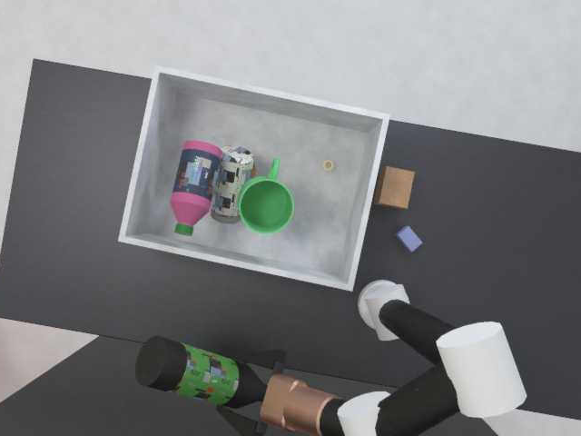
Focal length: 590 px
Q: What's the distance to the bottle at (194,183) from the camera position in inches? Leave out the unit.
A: 37.4
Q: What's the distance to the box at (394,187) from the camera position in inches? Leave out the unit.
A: 42.5
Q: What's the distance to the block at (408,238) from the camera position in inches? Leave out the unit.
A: 44.3
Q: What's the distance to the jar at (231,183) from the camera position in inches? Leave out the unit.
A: 40.4
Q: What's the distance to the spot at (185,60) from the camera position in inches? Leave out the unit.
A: 80.3
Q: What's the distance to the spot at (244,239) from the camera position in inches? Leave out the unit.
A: 45.0
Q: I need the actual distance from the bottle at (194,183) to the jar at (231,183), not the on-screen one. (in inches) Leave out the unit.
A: 3.6
